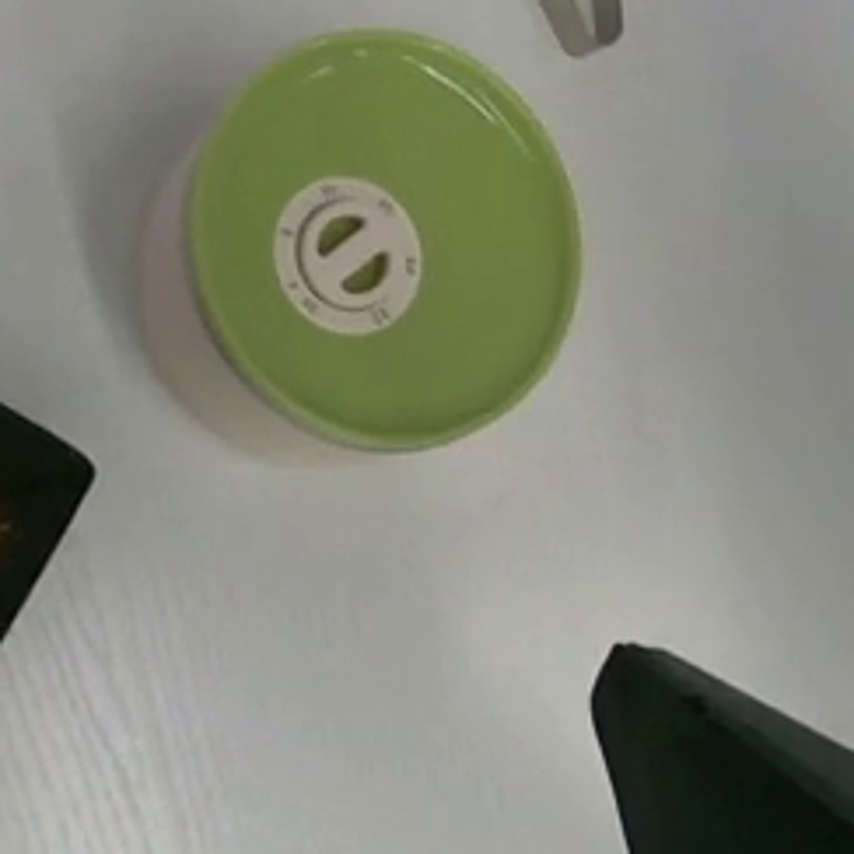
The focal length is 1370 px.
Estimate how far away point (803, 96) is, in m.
0.500
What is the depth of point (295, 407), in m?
0.351
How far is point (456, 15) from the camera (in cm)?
45.9
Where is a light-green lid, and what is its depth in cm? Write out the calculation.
Position in the image: (383, 225)
Edge pixels: (239, 96), (531, 388)
Apparent size = √((531 − 239)² + (388 − 96)²) = 413 px
True size ≈ 11.2 cm
Depth = focal length × true size ÷ apparent size = 1370 × 11.2 ÷ 413 = 37.2 cm
